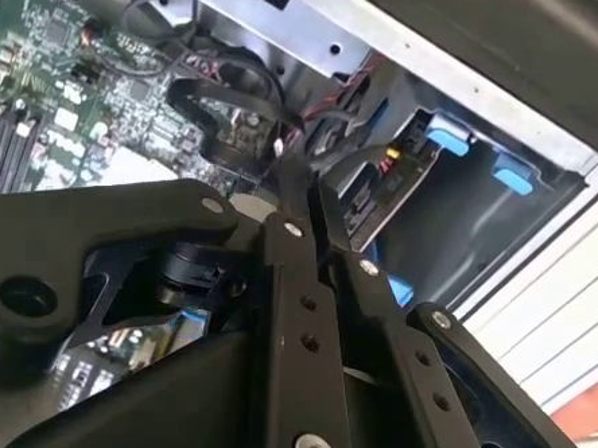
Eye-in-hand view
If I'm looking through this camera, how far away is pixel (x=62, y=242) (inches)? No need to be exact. Around 3 in.
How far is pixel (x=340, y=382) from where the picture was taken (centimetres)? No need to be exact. The camera is 8 cm from pixel (x=340, y=382).
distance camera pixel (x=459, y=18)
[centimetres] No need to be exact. Roughly 16 cm from the viewpoint.
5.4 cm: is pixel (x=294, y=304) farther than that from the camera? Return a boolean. true
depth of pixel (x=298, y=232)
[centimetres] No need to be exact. It's 12 cm away.
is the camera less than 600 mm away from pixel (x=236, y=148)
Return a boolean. true
